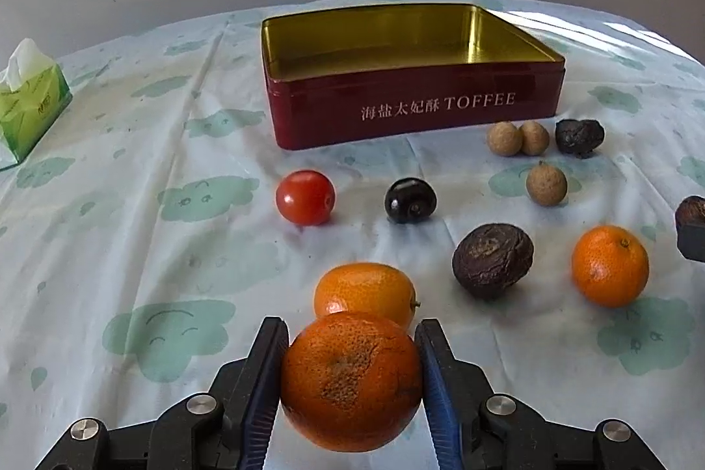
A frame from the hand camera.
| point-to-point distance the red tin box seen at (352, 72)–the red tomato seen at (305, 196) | 9.4 cm. |
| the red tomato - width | 3.1 cm. |
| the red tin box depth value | 24.2 cm. |
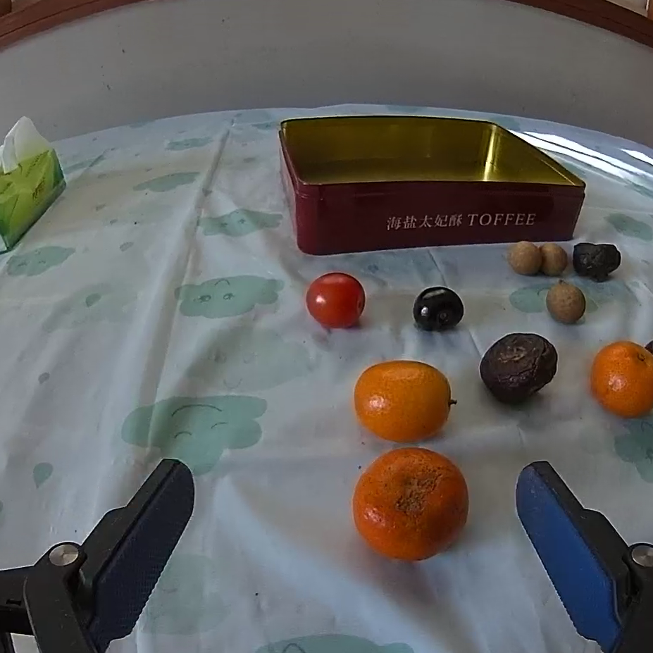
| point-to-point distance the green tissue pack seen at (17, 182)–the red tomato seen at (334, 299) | 35.4 cm. |
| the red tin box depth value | 29.3 cm. |
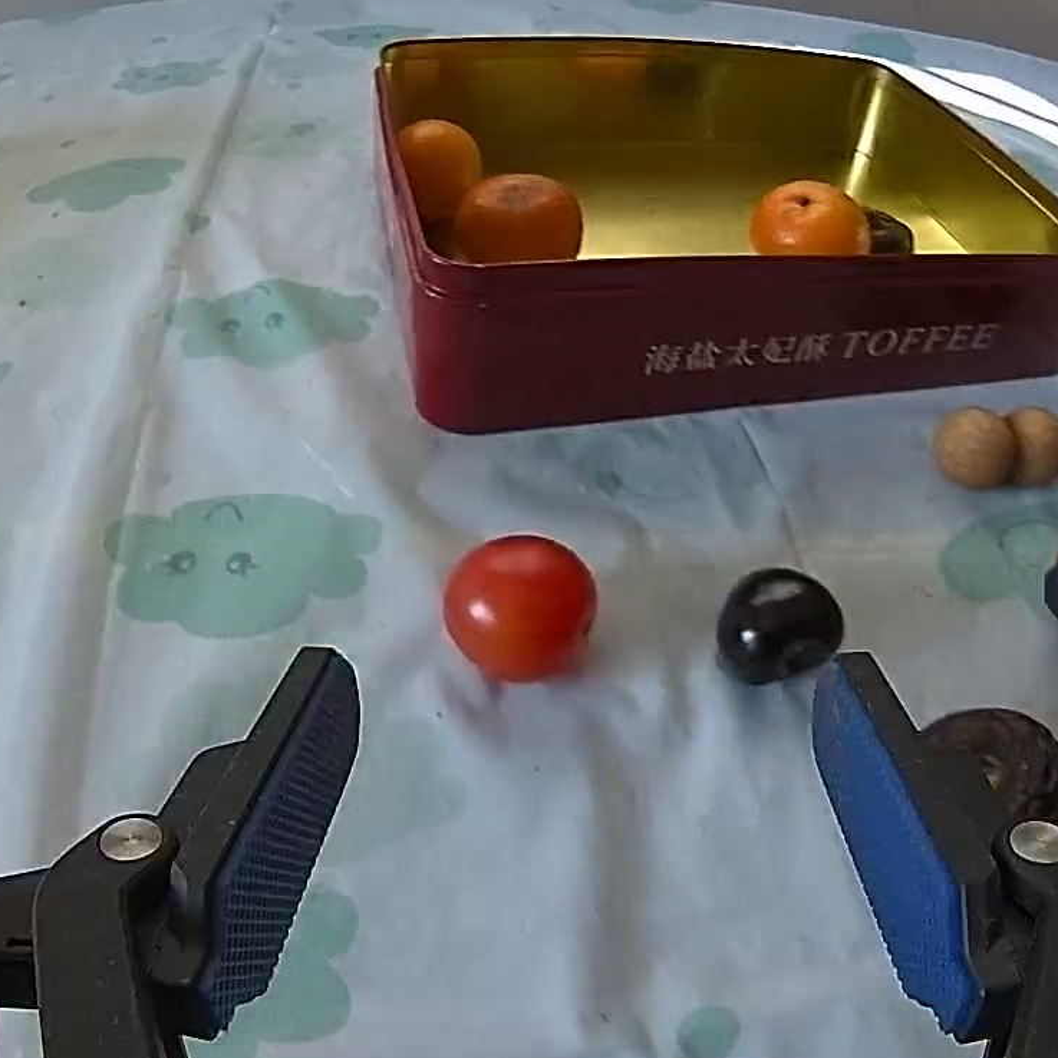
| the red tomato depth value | 17.0 cm. |
